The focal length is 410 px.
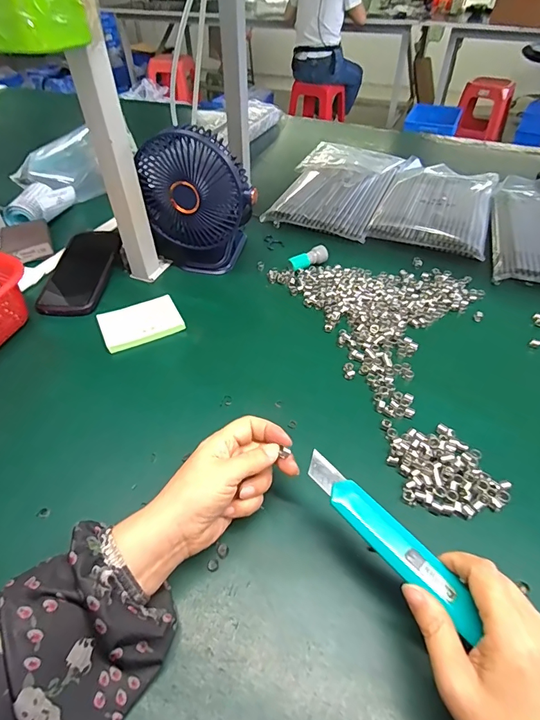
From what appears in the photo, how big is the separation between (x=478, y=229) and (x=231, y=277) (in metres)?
0.416

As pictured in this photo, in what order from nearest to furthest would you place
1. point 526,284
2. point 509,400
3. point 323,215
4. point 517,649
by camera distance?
point 517,649
point 509,400
point 526,284
point 323,215

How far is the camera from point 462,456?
1.245 ft

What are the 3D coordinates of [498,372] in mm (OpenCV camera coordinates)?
(272, 15, 489)

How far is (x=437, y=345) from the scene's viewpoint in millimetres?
510

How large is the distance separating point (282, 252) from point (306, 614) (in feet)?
1.659

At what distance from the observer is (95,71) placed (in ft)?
1.382

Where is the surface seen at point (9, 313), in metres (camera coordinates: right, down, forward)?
(-0.320, -0.057, 0.504)

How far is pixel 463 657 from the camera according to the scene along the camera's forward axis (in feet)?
0.746

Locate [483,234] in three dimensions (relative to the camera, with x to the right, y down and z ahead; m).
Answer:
(0.347, -0.203, 0.666)

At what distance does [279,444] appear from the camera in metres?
0.333

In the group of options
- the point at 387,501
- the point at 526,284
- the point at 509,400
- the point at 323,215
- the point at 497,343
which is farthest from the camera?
the point at 323,215

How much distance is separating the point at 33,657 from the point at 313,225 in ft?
2.120

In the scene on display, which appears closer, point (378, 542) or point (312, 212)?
point (378, 542)

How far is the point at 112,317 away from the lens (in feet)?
1.715

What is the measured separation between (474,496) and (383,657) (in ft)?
0.497

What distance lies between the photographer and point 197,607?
0.999 feet

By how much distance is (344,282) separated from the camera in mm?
585

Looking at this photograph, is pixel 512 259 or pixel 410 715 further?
pixel 512 259

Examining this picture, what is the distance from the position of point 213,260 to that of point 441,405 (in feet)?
1.234

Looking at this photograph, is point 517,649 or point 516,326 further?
point 516,326

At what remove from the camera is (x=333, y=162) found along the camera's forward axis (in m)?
0.834

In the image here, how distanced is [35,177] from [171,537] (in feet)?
2.694
